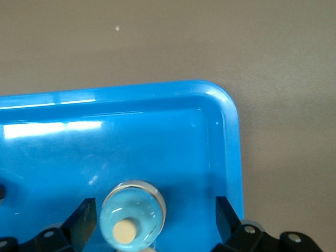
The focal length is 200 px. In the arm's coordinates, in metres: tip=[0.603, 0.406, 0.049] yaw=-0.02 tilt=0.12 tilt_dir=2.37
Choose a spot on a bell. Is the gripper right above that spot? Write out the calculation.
Bell: at (131, 216)
Spot straight below the gripper: (162, 182)
Offset right in the image ≈ -0.025 m
Offset up in the image ≈ -0.020 m
Image right, in the arm's axes = (cos(yaw), sin(yaw)) = (cos(-0.02), sin(-0.02)) = (1.000, -0.020)
Image up, in the arm's axes = (-sin(yaw), cos(yaw)) = (0.020, 1.000)
Move = offset right × image right + offset up × image up = -0.025 × (1.000, -0.020) + (-0.020) × (0.020, 1.000) = (-0.025, -0.019) m
Goal = tip + move = (0.603, 0.406) + (-0.025, -0.019) = (0.578, 0.387) m
Distance to move = √((-0.025)² + (-0.019)²) = 0.031 m
Lined up (within 0.02 m)? 0.031 ≥ 0.02, so no
